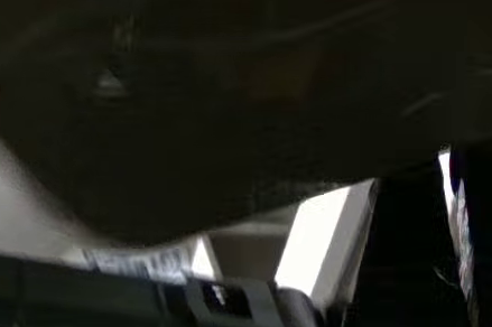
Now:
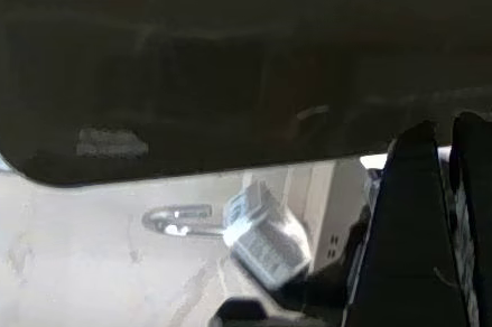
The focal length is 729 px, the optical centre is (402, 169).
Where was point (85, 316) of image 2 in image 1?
out of view
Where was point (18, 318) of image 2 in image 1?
out of view
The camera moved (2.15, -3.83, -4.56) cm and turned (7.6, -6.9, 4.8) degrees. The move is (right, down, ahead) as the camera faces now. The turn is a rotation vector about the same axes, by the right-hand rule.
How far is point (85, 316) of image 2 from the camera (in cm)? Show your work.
Same point in image 1: out of view, so can't triangulate
Depth ≈ 150.5 cm
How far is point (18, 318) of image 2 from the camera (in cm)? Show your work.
Same point in image 1: out of view, so can't triangulate
Depth ≈ 146.4 cm
